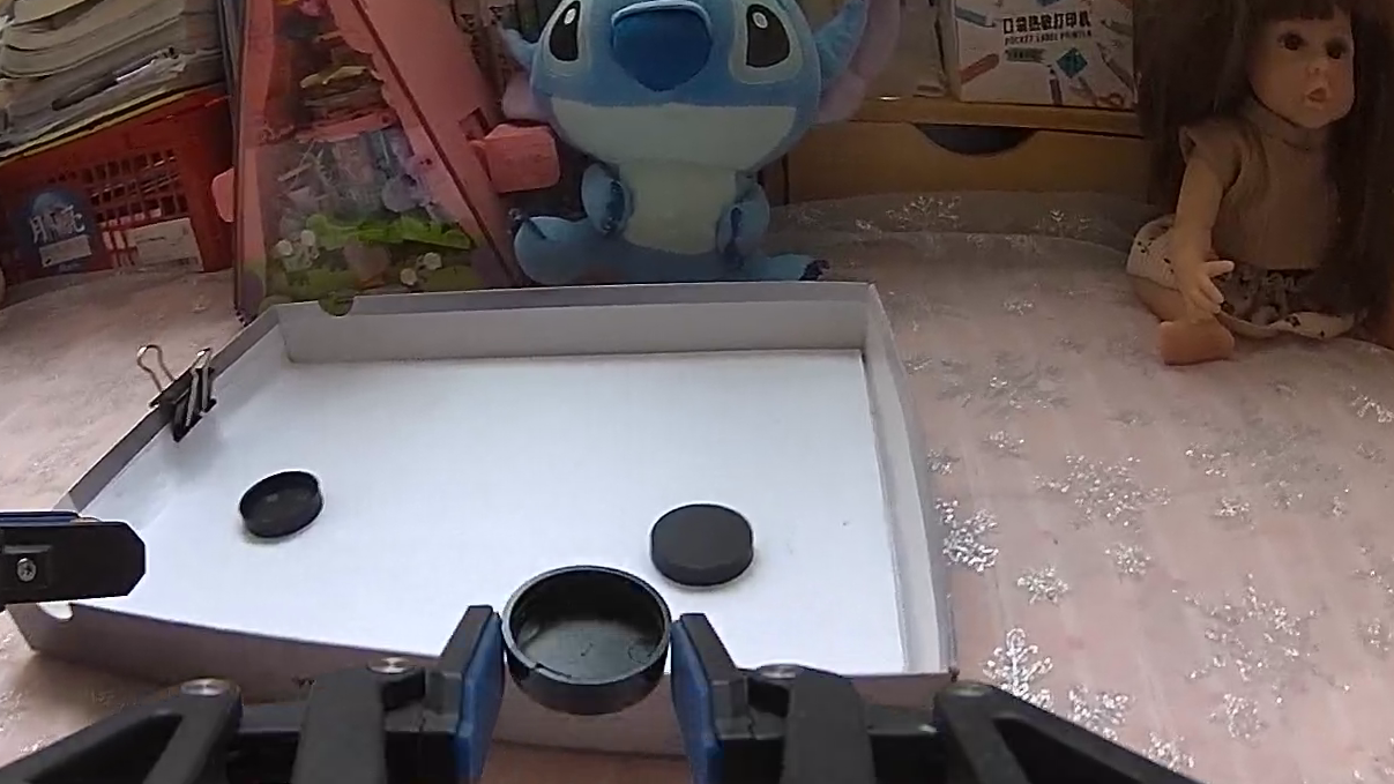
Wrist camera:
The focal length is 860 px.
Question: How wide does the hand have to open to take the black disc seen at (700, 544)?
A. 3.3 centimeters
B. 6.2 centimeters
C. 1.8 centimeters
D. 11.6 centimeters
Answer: A. 3.3 centimeters

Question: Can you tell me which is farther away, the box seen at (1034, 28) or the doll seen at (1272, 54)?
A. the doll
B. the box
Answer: B. the box

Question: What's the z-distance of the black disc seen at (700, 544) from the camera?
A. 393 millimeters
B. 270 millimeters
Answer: B. 270 millimeters

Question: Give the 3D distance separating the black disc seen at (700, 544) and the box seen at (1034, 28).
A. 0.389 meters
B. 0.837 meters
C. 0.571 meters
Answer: A. 0.389 meters

